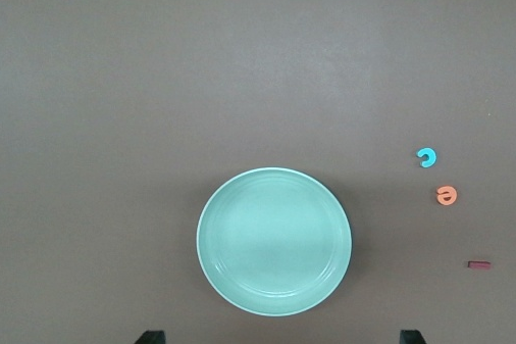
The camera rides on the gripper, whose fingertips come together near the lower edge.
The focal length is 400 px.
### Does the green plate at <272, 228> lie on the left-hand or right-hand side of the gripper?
left

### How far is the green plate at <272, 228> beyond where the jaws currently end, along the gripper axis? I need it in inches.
around 14.1 inches

